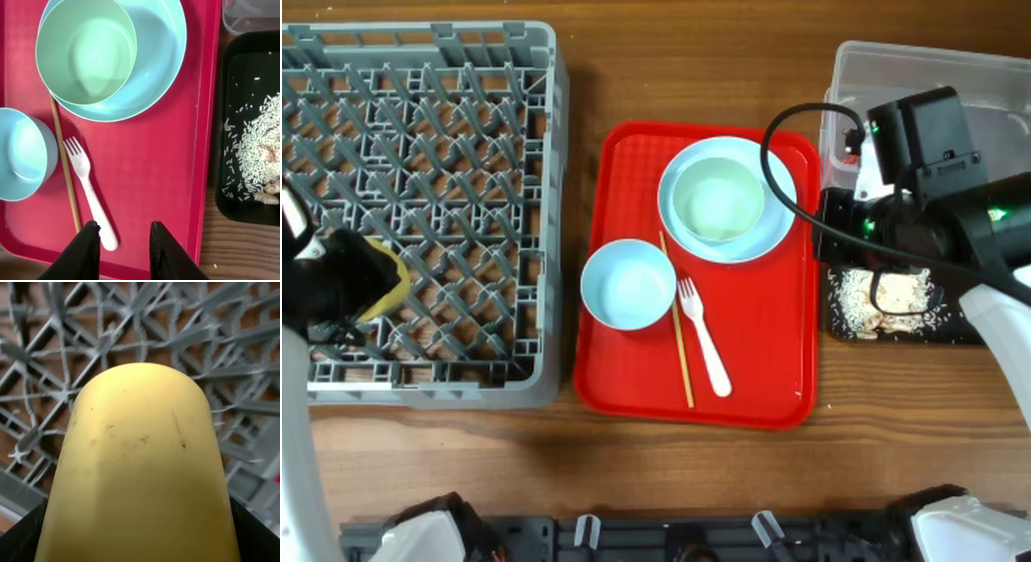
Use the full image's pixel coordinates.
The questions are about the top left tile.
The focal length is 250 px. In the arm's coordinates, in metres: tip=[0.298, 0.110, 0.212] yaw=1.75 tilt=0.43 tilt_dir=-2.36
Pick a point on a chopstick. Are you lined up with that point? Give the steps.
Chopstick: at (64, 163)
Spot straight below the gripper: (170, 155)
Error right in the picture ≈ -0.141 m
Error up in the picture ≈ -0.016 m
Picture right, in the arm's axes = (cos(yaw), sin(yaw)) = (cos(1.75), sin(1.75)) = (-0.178, 0.984)
Picture up, in the arm's axes = (-sin(yaw), cos(yaw)) = (-0.984, -0.178)
Move = error right × picture right + error up × picture up = -0.141 × (-0.178, 0.984) + (-0.016) × (-0.984, -0.178) = (0.041, -0.136) m
Goal = tip + move = (0.298, 0.110) + (0.041, -0.136) = (0.339, -0.026) m
Distance to move = √(0.041² + (-0.136)²) = 0.142 m
Lined up (within 0.02 m)? 0.142 ≥ 0.02, so no
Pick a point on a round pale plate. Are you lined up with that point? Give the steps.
Round pale plate: at (165, 54)
Spot straight below the gripper: (170, 155)
Error right in the picture ≈ -0.007 m
Error up in the picture ≈ 0.118 m
Picture right, in the arm's axes = (cos(yaw), sin(yaw)) = (cos(1.75), sin(1.75)) = (-0.178, 0.984)
Picture up, in the arm's axes = (-sin(yaw), cos(yaw)) = (-0.984, -0.178)
Move = error right × picture right + error up × picture up = -0.007 × (-0.178, 0.984) + 0.118 × (-0.984, -0.178) = (-0.115, -0.028) m
Goal = tip + move = (0.298, 0.110) + (-0.115, -0.028) = (0.183, 0.082) m
Distance to move = √((-0.115)² + (-0.028)²) = 0.118 m
Lined up (within 0.02 m)? 0.118 ≥ 0.02, so no
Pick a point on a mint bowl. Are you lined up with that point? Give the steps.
Mint bowl: at (85, 51)
Spot straight below the gripper: (170, 155)
Error right in the picture ≈ -0.108 m
Error up in the picture ≈ 0.129 m
Picture right, in the arm's axes = (cos(yaw), sin(yaw)) = (cos(1.75), sin(1.75)) = (-0.178, 0.984)
Picture up, in the arm's axes = (-sin(yaw), cos(yaw)) = (-0.984, -0.178)
Move = error right × picture right + error up × picture up = -0.108 × (-0.178, 0.984) + 0.129 × (-0.984, -0.178) = (-0.108, -0.129) m
Goal = tip + move = (0.298, 0.110) + (-0.108, -0.129) = (0.190, -0.019) m
Distance to move = √((-0.108)² + (-0.129)²) = 0.168 m
Lined up (within 0.02 m)? 0.168 ≥ 0.02, so no
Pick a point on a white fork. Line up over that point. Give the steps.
White fork: at (89, 187)
Spot straight below the gripper: (170, 155)
Error right in the picture ≈ -0.104 m
Error up in the picture ≈ -0.046 m
Picture right, in the arm's axes = (cos(yaw), sin(yaw)) = (cos(1.75), sin(1.75)) = (-0.178, 0.984)
Picture up, in the arm's axes = (-sin(yaw), cos(yaw)) = (-0.984, -0.178)
Move = error right × picture right + error up × picture up = -0.104 × (-0.178, 0.984) + (-0.046) × (-0.984, -0.178) = (0.064, -0.094) m
Goal = tip + move = (0.298, 0.110) + (0.064, -0.094) = (0.362, 0.016) m
Distance to move = √(0.064² + (-0.094)²) = 0.114 m
Lined up before moving (within 0.02 m)? 0.114 ≥ 0.02, so no
